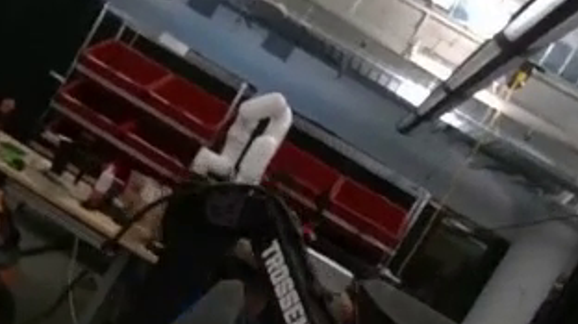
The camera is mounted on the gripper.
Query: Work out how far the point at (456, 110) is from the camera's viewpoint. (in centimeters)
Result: Close to 492.7 centimeters.
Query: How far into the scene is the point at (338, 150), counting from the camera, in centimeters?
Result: Estimated at 462.0 centimeters.
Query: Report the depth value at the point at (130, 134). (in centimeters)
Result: Estimated at 404.1 centimeters.
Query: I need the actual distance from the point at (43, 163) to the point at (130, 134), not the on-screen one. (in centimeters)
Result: roughly 94.5 centimeters
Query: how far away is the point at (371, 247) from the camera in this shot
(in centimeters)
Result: Depth: 399.8 centimeters.
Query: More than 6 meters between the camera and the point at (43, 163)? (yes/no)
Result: No.
